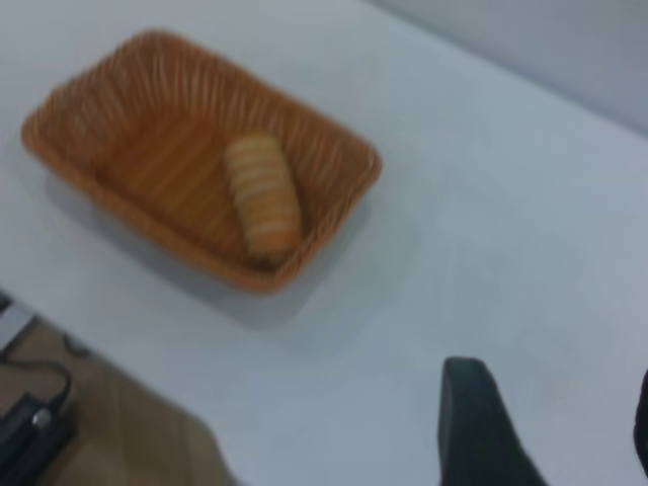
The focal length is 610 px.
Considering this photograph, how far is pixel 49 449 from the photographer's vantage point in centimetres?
126.8

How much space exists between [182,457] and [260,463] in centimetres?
89.8

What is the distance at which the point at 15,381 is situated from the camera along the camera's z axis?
1396 mm

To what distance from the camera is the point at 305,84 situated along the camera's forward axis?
2.436 ft

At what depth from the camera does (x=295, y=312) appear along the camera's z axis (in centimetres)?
59.7

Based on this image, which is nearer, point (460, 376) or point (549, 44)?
point (460, 376)

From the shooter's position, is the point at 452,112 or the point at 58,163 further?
the point at 452,112

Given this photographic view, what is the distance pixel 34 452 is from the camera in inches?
49.54

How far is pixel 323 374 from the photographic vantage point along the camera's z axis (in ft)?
1.870

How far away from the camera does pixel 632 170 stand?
2.388ft

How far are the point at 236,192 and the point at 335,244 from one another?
11.6cm

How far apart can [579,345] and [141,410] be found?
1050 mm

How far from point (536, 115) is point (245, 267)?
16.17 inches

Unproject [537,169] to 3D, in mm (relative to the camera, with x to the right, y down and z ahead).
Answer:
(252, -90, 715)

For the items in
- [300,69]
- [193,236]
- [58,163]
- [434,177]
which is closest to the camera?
[58,163]

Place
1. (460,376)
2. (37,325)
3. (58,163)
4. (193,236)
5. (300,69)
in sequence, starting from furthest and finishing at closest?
(37,325), (300,69), (193,236), (58,163), (460,376)

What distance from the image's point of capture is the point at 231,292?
0.601 m

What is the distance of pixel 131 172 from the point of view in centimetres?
64.6

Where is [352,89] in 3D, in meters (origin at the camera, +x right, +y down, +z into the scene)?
(0.041, -0.191, 0.746)

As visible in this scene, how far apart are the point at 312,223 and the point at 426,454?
24.9 cm

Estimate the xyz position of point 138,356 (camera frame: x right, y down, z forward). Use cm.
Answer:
(-16.4, 9.9, 56.2)

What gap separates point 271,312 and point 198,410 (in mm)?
113

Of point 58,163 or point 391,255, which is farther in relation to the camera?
point 391,255
